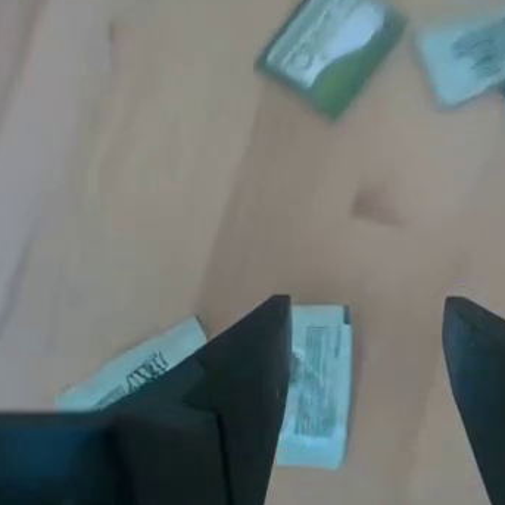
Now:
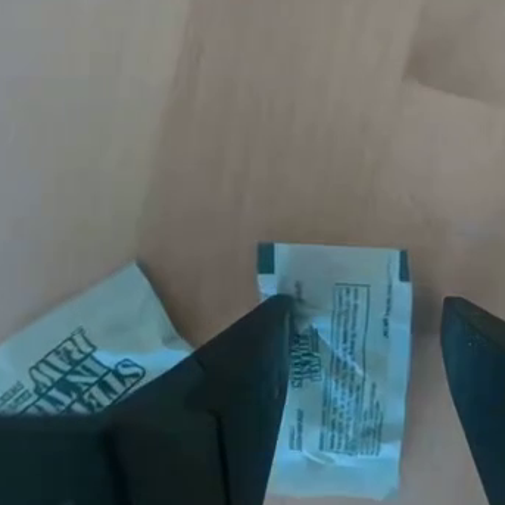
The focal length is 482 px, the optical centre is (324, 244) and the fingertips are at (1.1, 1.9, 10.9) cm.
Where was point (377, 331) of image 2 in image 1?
[331, 355]
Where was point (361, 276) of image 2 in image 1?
[322, 321]
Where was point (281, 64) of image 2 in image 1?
[285, 203]
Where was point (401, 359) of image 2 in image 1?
[345, 373]
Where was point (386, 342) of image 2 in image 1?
[337, 361]
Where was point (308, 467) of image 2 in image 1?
[287, 445]
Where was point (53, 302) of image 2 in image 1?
[144, 337]
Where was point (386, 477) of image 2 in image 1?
[336, 454]
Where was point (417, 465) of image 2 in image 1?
[356, 446]
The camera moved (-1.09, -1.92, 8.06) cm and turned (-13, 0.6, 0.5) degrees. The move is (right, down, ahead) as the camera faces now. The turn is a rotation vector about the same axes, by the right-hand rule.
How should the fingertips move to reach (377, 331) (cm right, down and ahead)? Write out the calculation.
Match in image 1: (331, 355)
Lens distortion: small
Corrected for the turn = (331, 355) rotated by (13, -0.6, -0.5) degrees = (326, 244)
Disparity in y = 244 - 331 = -87 px
Pixels from centre = 244 - 244 = 0 px
Depth = (focal length × move down - pixels from centre × move ahead) / disparity = (482 × (-1.92) - 0 × 8.06) / (-87) = (-925.44 - 0) / (-87) = -925.44 / (-87) = 10.6 cm
Right of the camera = (x - centre x) × depth / focal length = (377 - 324) × 10.6 / 482 = 1.2 cm
Down from the camera = (y - centre y) × depth / focal length = (331 - 244) × 10.6 / 482 = 1.9 cm
From the fingertips = (right, down, depth) - fingertips = (1.2, 1.9, 10.6) - (1.1, 1.9, 10.9) = (0.1, 0.0, -0.3) cm
Between the fingers? yes
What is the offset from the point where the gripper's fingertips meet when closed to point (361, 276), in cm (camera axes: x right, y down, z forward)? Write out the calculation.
Match in image 1: (322, 321)
Lens distortion: small
Corrected for the turn = (322, 321) rotated by (13, -0.6, -0.5) degrees = (317, 211)
Disparity in y = 211 - 276 = -65 px
Pixels from centre = 211 - 244 = -33 px
Depth = (focal length × move down - pixels from centre × move ahead) / disparity = (482 × (-1.92) - (-33) × 8.06) / (-65) = (-925.44 - (-265.98)) / (-65) = -659.46 / (-65) = 10.1 cm
Right of the camera = (x - centre x) × depth / focal length = (361 - 324) × 10.1 / 482 = 0.8 cm
Down from the camera = (y - centre y) × depth / focal length = (276 - 244) × 10.1 / 482 = 0.7 cm
From the fingertips = (right, down, depth) - fingertips = (0.8, 0.7, 10.1) - (1.1, 1.9, 10.9) = (-0.3, -1.2, -0.8) cm
Between the fingers? maybe
